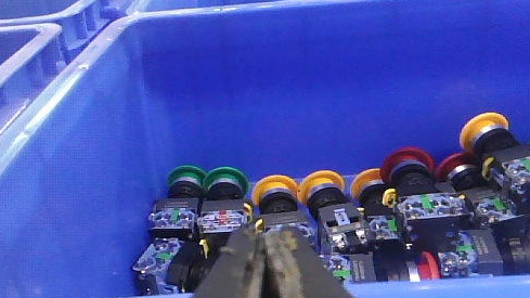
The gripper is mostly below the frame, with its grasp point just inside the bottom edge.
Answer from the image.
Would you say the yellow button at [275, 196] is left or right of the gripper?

That's right.

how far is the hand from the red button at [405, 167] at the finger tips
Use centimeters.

28.8 centimeters in a straight line.

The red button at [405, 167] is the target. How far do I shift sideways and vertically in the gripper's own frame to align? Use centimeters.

The alignment correction needed for the red button at [405, 167] in gripper coordinates is 10.7 centimeters right and 7.9 centimeters down.

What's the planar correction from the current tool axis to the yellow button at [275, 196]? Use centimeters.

It's 1.4 centimeters right and 10.6 centimeters down in the gripper's frame.

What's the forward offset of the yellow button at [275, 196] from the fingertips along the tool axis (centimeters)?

The yellow button at [275, 196]: 26.6 centimeters.

